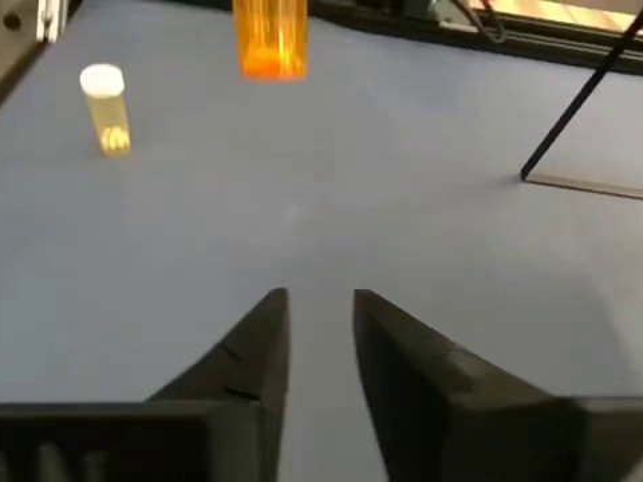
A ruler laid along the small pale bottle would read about 7 cm.
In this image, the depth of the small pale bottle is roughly 30 cm.
